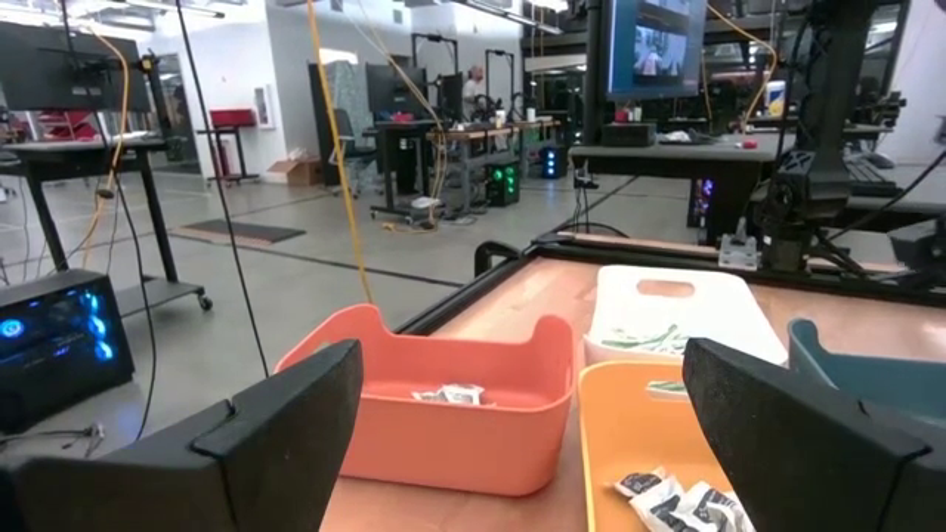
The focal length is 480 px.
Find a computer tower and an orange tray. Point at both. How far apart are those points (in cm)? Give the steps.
Computer tower: at (64, 342), depth ≈ 165.8 cm
Orange tray: at (464, 448), depth ≈ 29.7 cm
Gap across the image ≈ 144.5 cm
Depth gap = 165.8 - 29.7 = 136.1 cm
Straight-line distance = sqrt(gap across the image^2 + depth gap^2) = sqrt(144.5^2 + 136.1^2) = 198.5 cm
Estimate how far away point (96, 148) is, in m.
1.99
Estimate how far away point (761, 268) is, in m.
0.69
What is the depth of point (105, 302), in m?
1.76
